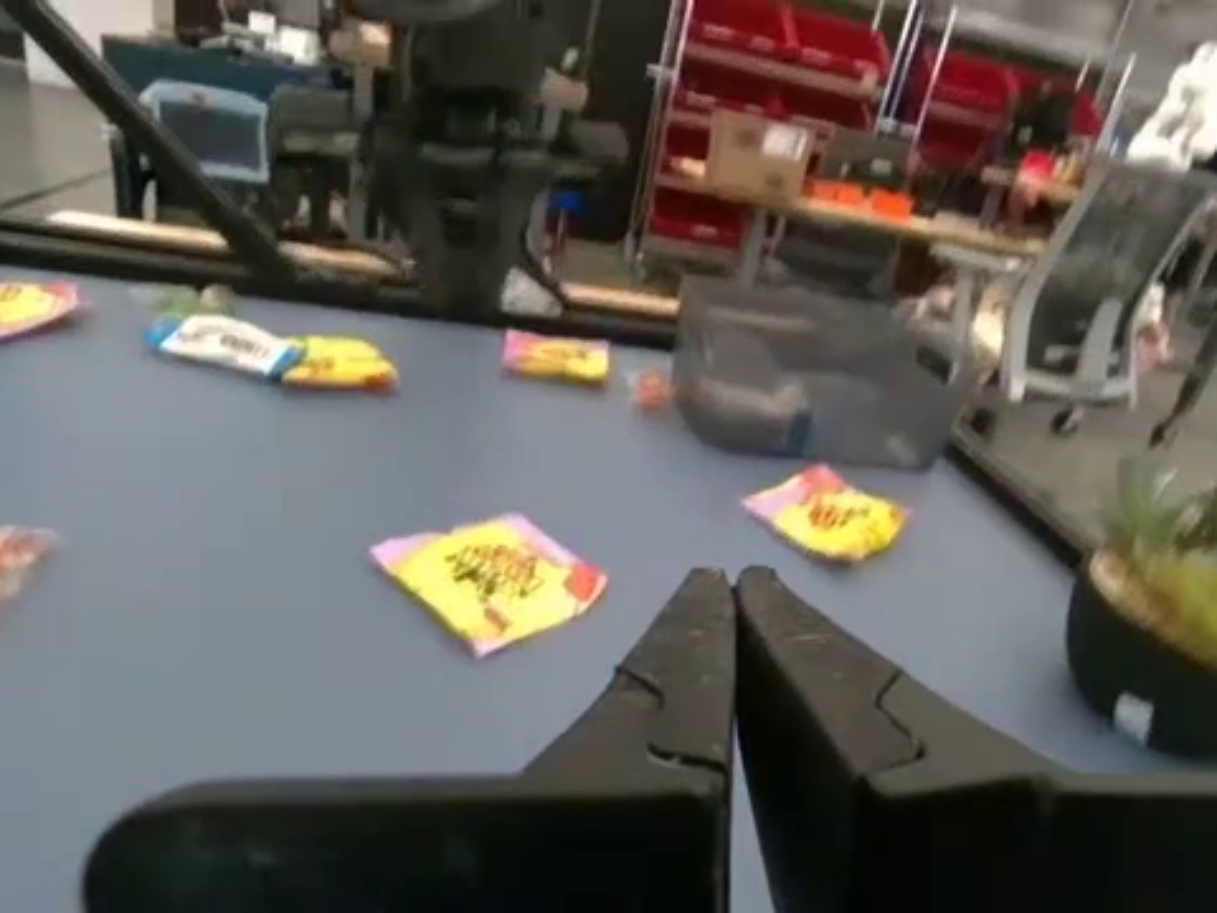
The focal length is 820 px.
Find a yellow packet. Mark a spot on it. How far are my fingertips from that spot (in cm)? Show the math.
Where the fingertips would meet: at (731, 601), depth: about 10.9 cm
Yellow packet: at (830, 518), depth: about 45.8 cm
Ahead = object depth - fingertip depth = 45.8 - 10.9 = 34.9 cm
Right of the fingertips: about 8.9 cm
Down from the fingertips: about 1.3 cm
Total distance = sqrt(ahead^2 + right^2 + down^2) = sqrt(34.9^2 + 8.9^2 + 1.3^2) = 36.0 cm
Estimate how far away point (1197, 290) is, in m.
4.004
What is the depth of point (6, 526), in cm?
31.8
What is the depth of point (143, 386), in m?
0.452
